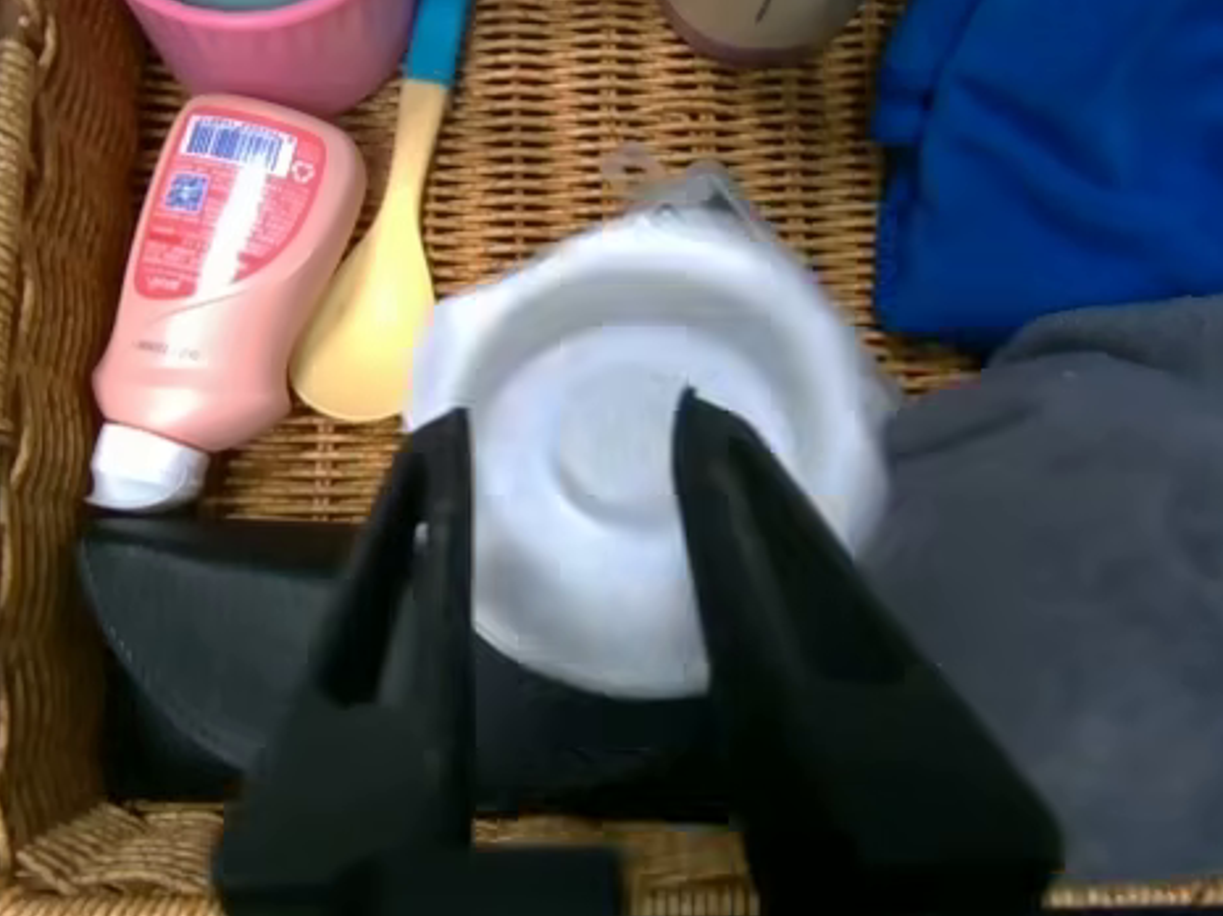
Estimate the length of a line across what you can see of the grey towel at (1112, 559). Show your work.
Actual size: about 14.1 cm
Opposite edges: (1112, 309), (1112, 877)
Size in pixels = 877 - 309 = 568 px
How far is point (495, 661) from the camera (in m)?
0.203
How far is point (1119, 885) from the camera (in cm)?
17.4
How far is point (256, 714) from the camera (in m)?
0.203
